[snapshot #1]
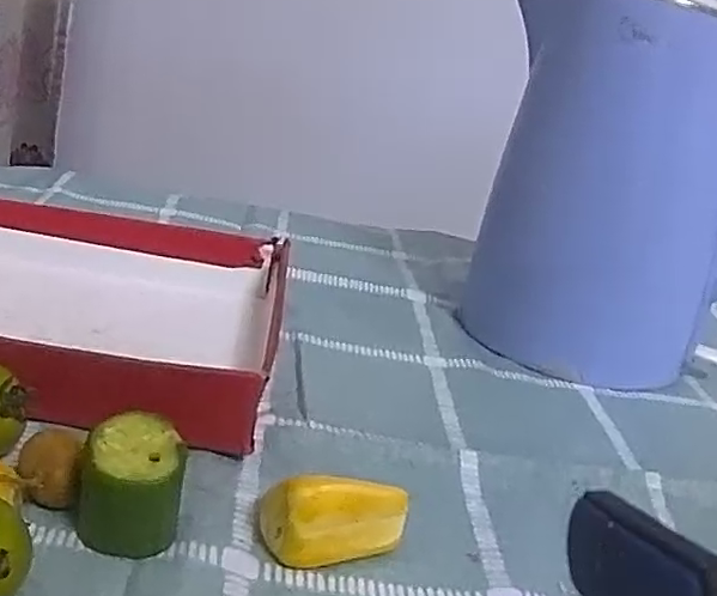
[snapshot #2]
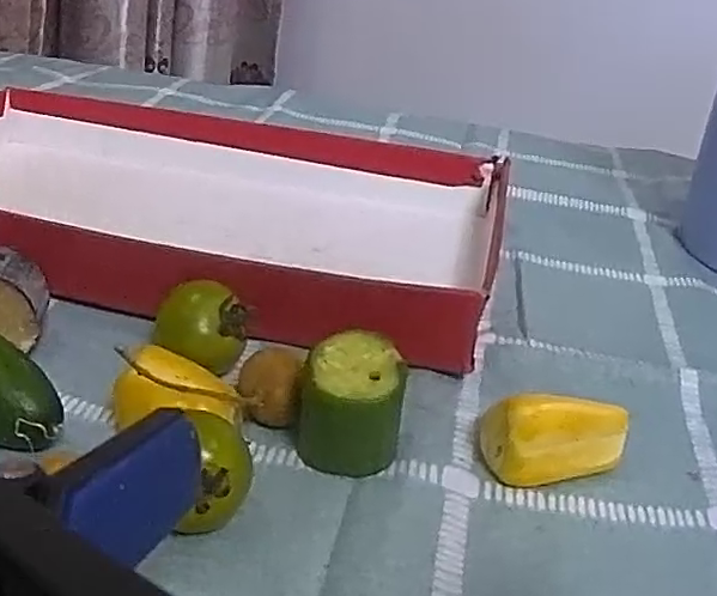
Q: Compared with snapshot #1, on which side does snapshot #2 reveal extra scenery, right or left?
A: left
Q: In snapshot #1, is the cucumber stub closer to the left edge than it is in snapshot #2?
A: yes
